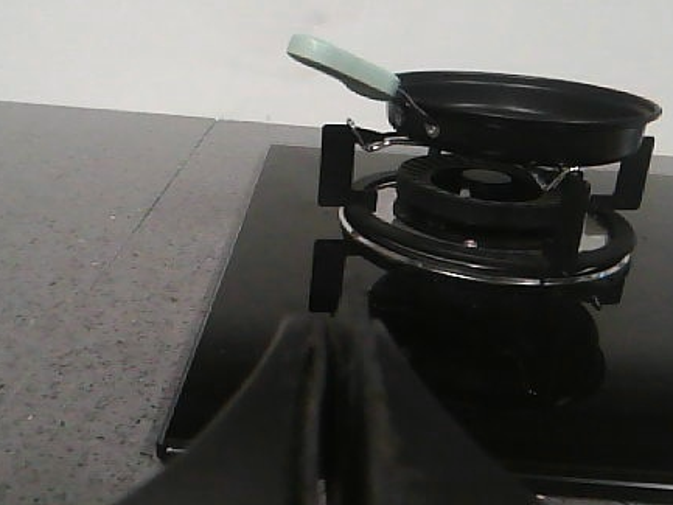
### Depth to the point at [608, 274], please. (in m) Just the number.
0.421

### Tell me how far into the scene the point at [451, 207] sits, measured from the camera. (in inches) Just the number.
16.8

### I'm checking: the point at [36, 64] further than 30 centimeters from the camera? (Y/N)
Y

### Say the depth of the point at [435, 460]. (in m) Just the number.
0.079

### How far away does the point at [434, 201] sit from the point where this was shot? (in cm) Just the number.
43.3

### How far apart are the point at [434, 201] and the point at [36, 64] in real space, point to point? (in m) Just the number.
0.461

